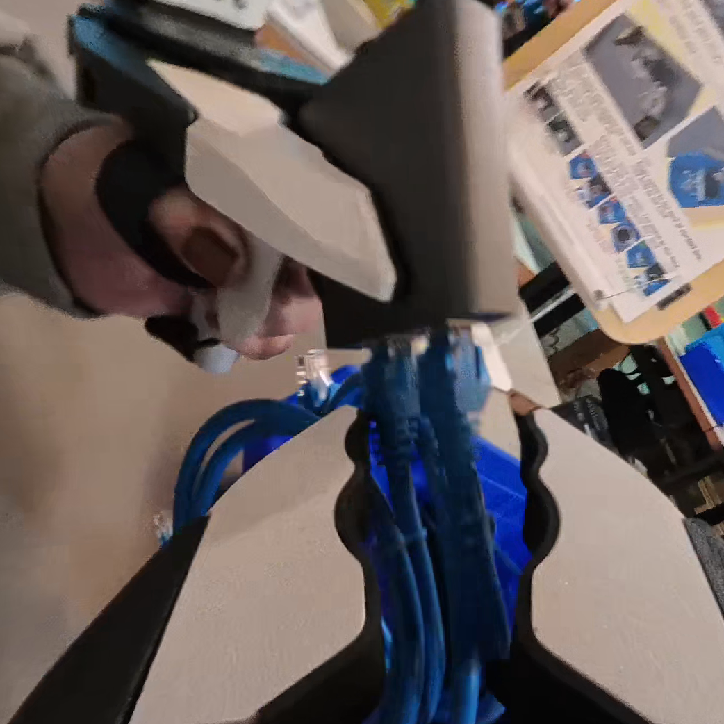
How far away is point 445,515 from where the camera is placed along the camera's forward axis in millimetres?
115

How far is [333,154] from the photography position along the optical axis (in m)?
0.140

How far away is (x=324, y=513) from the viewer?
0.305ft

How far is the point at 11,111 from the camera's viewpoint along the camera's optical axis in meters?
0.226

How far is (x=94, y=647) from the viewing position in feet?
0.240

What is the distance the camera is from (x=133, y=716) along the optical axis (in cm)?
6.3

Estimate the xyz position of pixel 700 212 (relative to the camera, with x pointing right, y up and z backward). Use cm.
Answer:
(36.5, 15.5, -57.9)

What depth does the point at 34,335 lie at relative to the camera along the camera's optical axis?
31.9 cm

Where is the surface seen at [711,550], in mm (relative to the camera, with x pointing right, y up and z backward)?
(54, -29, -76)

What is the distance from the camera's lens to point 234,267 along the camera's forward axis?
0.502 feet

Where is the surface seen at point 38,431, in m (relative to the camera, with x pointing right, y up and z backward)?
(-0.147, -0.037, -0.288)

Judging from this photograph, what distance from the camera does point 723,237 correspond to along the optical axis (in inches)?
22.48
